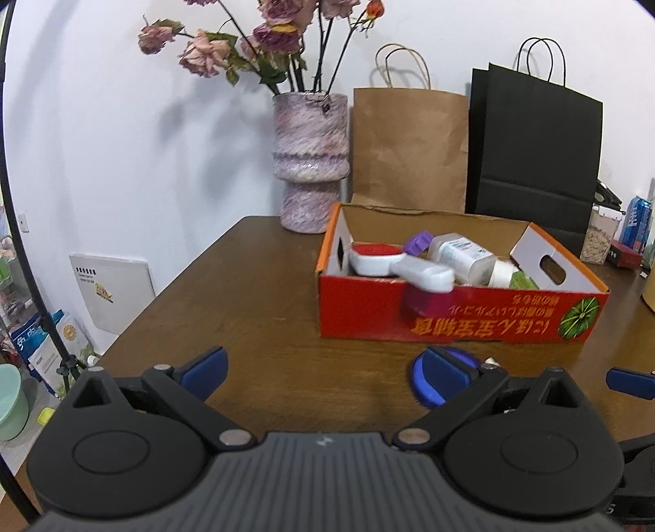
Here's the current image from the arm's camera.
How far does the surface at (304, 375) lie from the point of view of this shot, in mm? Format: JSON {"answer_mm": 244}
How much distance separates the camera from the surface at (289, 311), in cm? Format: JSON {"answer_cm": 32.5}
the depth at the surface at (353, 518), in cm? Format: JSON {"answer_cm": 3.7}
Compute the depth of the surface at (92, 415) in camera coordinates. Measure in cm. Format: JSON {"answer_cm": 5.3}
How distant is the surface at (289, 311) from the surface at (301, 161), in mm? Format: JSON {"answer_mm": 246}
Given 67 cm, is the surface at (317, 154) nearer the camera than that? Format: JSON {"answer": true}
